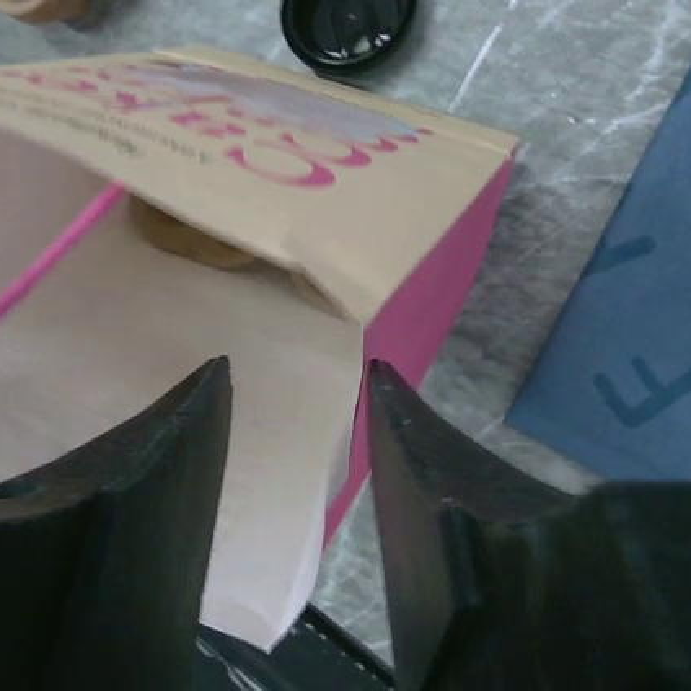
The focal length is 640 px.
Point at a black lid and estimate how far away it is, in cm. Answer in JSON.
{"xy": [347, 7], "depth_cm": 42.1}
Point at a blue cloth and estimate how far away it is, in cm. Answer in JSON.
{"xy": [670, 299], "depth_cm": 36.4}
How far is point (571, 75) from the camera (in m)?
0.385
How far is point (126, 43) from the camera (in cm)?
47.7
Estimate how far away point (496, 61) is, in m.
0.398
